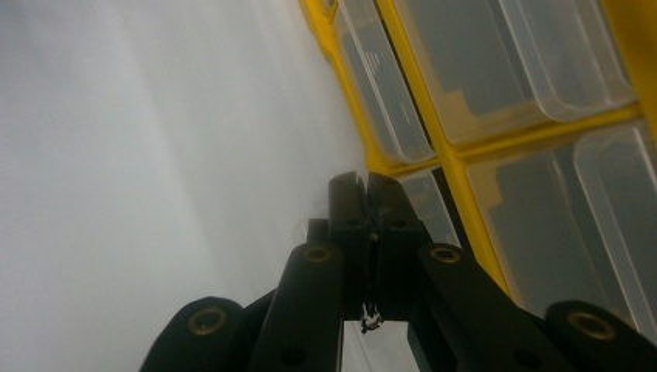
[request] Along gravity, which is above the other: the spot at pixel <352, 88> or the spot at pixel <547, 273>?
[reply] the spot at pixel <547, 273>
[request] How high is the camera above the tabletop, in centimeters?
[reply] roughly 26.9 centimeters
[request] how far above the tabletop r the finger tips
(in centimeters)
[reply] roughly 15.9 centimeters
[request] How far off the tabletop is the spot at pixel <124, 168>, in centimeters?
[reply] roughly 0.0 centimeters
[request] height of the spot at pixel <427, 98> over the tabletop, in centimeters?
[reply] roughly 11.8 centimeters
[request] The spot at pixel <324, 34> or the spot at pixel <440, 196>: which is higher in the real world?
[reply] the spot at pixel <440, 196>
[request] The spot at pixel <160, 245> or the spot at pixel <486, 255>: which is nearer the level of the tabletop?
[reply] the spot at pixel <160, 245>
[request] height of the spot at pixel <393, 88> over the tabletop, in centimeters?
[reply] roughly 10.3 centimeters
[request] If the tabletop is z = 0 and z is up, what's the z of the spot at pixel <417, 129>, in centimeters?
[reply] roughly 10.5 centimeters
